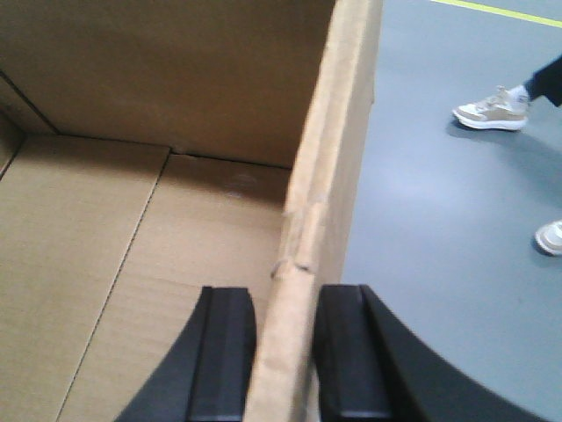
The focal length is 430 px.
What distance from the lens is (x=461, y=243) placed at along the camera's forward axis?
1227 mm

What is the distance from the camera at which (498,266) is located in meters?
1.20

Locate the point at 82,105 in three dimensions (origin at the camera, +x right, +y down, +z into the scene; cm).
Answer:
(-15.1, -7.0, 33.5)

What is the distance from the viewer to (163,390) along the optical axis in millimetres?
76

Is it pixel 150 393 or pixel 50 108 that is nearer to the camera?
pixel 150 393

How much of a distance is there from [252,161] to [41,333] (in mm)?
195

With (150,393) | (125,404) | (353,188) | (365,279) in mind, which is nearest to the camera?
(150,393)

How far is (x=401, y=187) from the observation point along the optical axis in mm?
1330

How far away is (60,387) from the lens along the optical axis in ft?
0.94

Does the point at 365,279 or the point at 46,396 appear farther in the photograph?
the point at 365,279

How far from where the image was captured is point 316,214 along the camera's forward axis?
0.11m

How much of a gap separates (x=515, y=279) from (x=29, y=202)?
1.19 m

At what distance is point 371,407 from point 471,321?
118.5 centimetres

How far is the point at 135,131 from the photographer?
35.1 cm

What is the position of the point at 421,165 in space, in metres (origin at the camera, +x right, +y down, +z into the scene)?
(0.447, -0.100, 1.385)

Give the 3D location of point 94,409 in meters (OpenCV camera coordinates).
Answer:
(-0.117, 0.134, 0.276)

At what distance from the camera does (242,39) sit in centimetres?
23.6

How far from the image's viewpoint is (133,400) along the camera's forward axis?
0.07 meters

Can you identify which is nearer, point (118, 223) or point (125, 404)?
point (125, 404)

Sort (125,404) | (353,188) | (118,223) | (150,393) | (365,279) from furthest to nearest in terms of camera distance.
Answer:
(365,279)
(118,223)
(125,404)
(353,188)
(150,393)

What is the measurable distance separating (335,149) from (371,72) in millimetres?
87

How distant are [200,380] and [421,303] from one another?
1.16 meters

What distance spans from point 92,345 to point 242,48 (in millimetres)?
219
